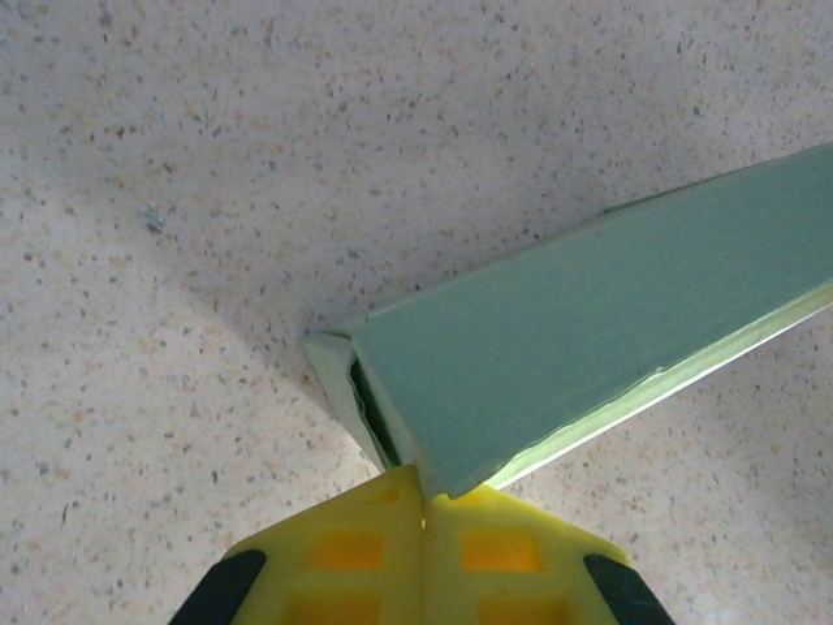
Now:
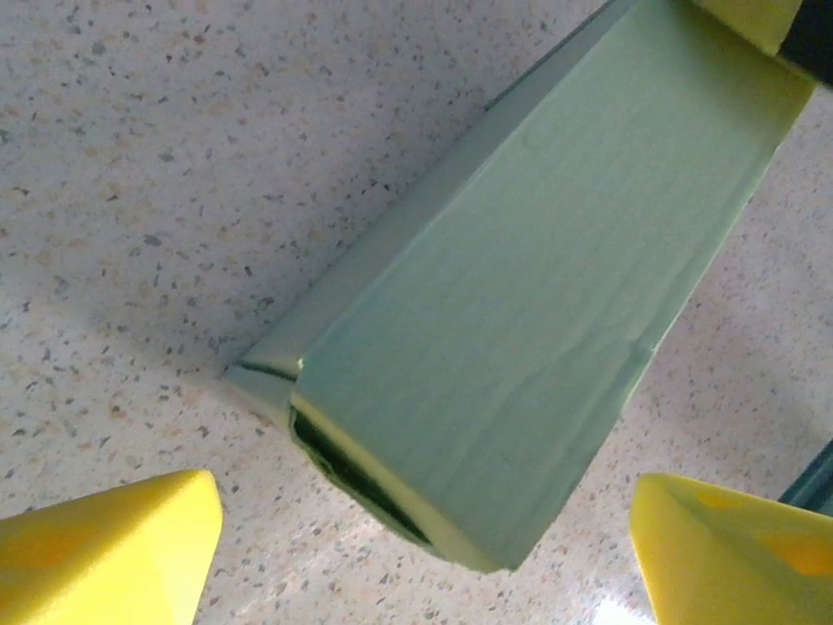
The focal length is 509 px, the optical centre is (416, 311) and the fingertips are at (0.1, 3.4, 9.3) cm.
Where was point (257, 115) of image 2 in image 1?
[444, 166]
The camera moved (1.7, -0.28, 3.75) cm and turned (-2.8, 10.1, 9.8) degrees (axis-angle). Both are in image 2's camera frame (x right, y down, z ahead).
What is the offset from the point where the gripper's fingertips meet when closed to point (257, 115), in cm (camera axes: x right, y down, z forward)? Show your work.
Same point in image 1: (444, 166)
Lens distortion: small
Corrected for the turn = (444, 166) rotated by (2.8, -10.1, -9.8) degrees = (326, 142)
Shift in x = 326 - 257 = 69 px
Pixels from centre = 326 - 416 = -90 px
Depth = (focal length * move right - pixels from centre * move ahead) / shift = (509 * 1.7 - (-90) * 3.75) / 69 = (865.3 - (-337.5)) / 69 = 1202.8 / 69 = 17.4 cm
Right of the camera = (x - centre x) * depth / focal length = (257 - 416) * 17.4 / 509 = -5.4 cm
Down from the camera = (y - centre y) * depth / focal length = (115 - 311) * 17.4 / 509 = -6.7 cm
From the fingertips = (right, down, depth) - fingertips = (-5.4, -6.7, 17.4) - (0.1, 3.4, 9.3) = (-5.5, -10.1, 8.1) cm
If I closed now, would that point be between the fingertips? no
